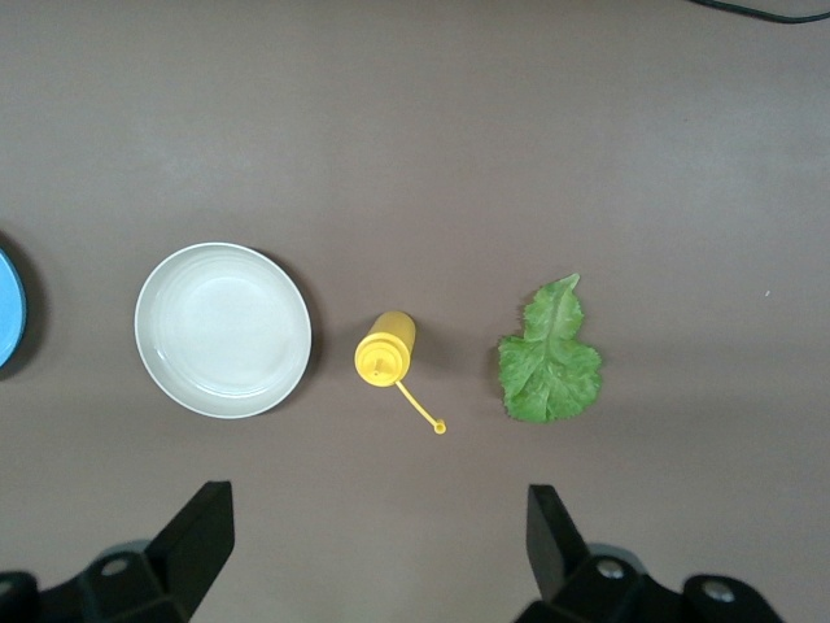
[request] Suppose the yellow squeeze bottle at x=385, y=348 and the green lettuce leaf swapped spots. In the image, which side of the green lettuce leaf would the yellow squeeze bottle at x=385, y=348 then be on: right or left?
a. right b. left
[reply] a
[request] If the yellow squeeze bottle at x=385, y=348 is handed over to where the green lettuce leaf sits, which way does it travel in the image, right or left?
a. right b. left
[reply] a
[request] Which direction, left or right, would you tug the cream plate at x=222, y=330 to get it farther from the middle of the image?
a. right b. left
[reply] b
